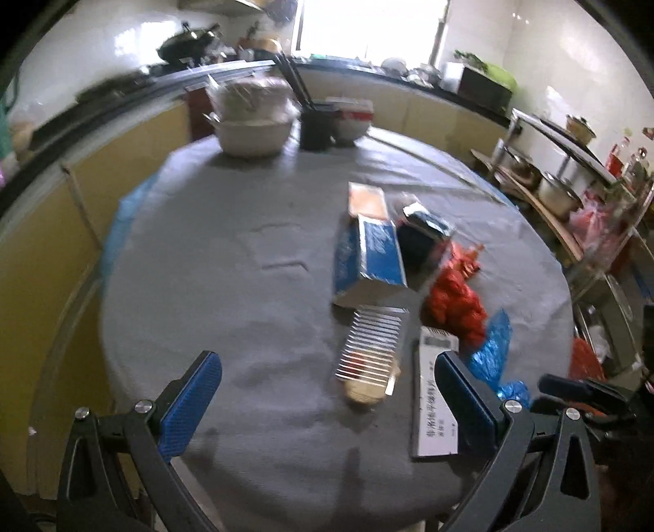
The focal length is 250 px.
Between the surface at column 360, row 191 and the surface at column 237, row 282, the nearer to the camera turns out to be the surface at column 237, row 282.
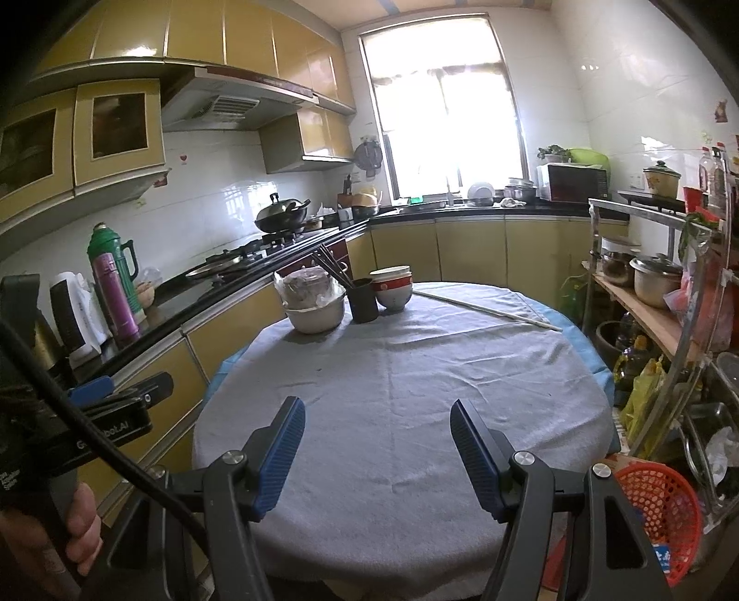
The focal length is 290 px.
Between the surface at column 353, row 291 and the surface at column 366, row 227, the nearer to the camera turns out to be the surface at column 353, row 291.
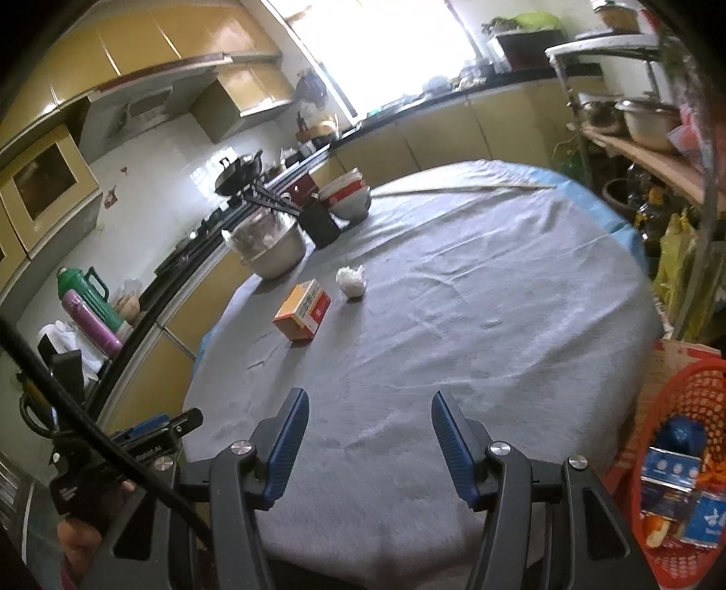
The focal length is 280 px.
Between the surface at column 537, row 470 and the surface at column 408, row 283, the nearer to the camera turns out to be the surface at column 537, row 470.
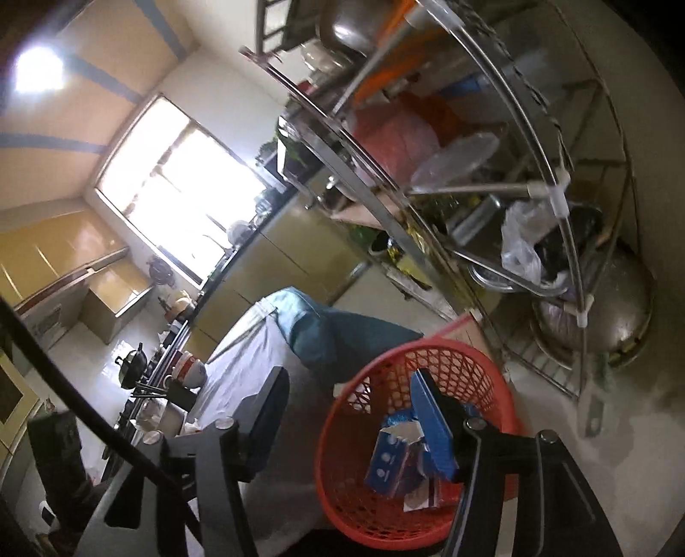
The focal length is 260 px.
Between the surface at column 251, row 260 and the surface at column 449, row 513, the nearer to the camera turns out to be the surface at column 449, row 513.
